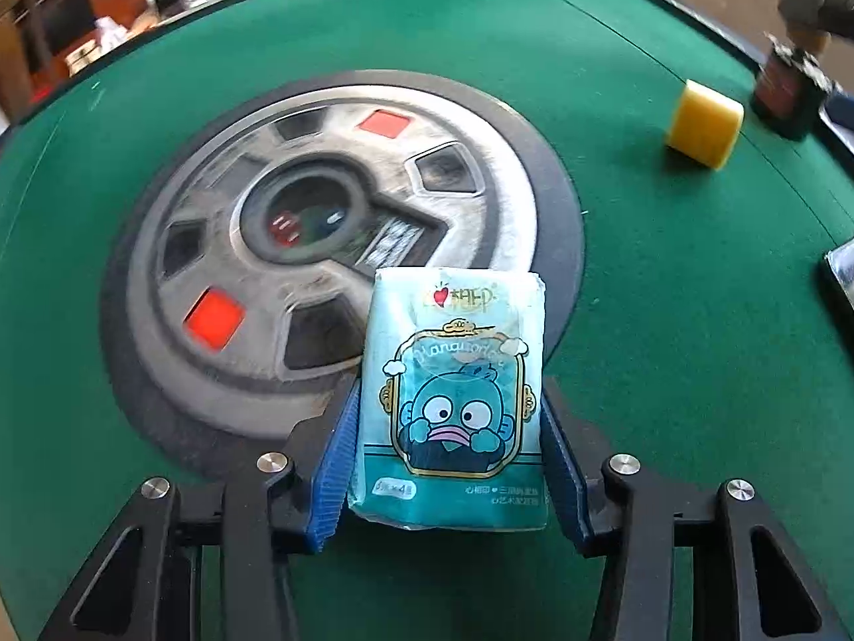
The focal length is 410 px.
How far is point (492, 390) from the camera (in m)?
0.103
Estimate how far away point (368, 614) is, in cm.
9.4
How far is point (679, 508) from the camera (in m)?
0.066
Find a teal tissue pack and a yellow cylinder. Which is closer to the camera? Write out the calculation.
Teal tissue pack: at (450, 386), depth ≈ 10.4 cm
Yellow cylinder: at (703, 121), depth ≈ 16.4 cm
Comparison: 10.4 < 16.4
Closer to the camera: teal tissue pack
